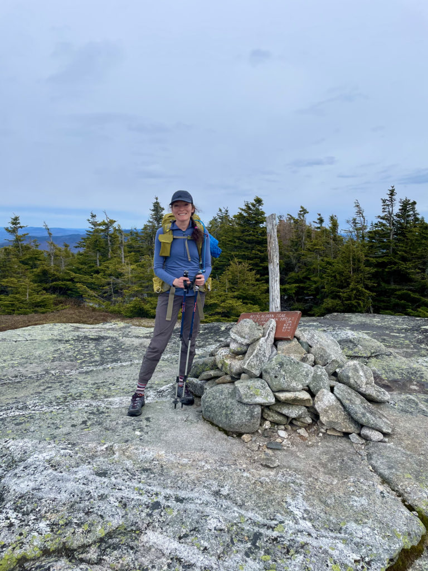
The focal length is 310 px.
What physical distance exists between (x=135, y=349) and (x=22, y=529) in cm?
548

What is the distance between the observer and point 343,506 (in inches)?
109

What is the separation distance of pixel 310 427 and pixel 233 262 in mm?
20349

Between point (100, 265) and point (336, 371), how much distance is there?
32.1 m

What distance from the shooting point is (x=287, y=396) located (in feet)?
13.3

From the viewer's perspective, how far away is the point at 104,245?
3722 cm

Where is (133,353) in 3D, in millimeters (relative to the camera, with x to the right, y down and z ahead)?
(-1980, 1665, 7547)

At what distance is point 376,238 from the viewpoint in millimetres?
25203

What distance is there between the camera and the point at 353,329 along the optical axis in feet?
28.0

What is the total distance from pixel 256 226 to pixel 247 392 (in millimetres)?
27790

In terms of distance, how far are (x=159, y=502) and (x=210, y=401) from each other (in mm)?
1587

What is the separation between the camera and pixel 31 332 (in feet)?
30.4

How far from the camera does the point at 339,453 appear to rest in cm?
359

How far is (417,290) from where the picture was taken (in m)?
22.1

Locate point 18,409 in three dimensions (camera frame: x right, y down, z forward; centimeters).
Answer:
(-284, 180, 447)

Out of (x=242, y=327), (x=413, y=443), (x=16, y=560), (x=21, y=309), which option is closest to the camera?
(x=16, y=560)

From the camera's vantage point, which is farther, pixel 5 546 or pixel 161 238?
pixel 161 238

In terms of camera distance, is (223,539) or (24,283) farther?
(24,283)

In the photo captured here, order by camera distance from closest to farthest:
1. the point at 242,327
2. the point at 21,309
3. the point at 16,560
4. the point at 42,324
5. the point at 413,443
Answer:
the point at 16,560 < the point at 413,443 < the point at 242,327 < the point at 42,324 < the point at 21,309

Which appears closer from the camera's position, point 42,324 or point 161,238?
point 161,238

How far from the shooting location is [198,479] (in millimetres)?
3055

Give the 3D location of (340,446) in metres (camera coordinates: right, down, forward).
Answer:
(1.53, 1.95, 3.72)

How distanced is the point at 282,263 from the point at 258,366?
84.9 feet
